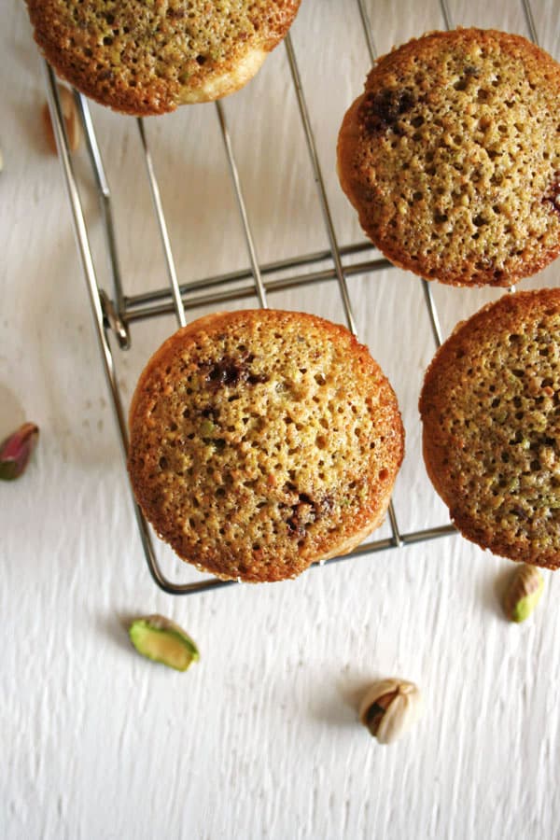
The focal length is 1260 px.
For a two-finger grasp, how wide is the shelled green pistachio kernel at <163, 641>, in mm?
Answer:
12
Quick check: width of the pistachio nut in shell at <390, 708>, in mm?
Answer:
15
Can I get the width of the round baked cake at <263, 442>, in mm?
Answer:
64
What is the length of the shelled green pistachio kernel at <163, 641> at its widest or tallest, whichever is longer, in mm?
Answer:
21
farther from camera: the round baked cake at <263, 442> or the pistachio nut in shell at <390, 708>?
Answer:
pistachio nut in shell
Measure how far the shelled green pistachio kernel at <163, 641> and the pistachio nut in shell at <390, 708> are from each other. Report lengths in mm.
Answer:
64
